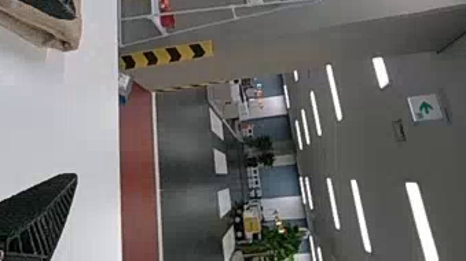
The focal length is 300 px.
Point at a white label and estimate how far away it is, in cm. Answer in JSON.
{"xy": [425, 103], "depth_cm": 265.5}
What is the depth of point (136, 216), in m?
2.699
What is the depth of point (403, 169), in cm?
365.4
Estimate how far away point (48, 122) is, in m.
0.398
